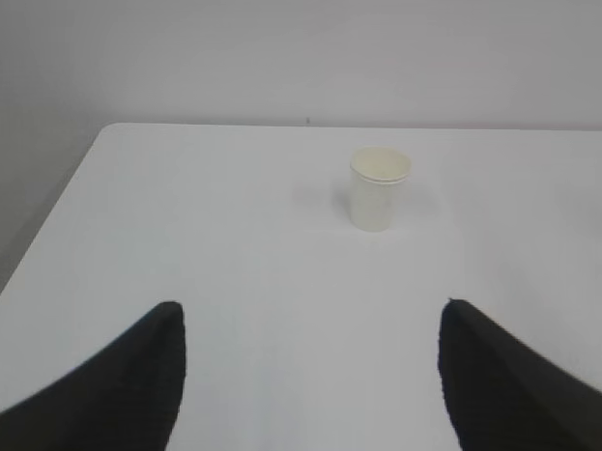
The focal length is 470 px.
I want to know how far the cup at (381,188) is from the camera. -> 53.8 centimetres
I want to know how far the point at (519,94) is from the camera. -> 76.0 centimetres
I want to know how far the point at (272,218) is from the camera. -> 59.5 centimetres
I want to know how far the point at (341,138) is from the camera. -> 75.2 centimetres
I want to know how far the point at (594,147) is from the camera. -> 75.2 centimetres
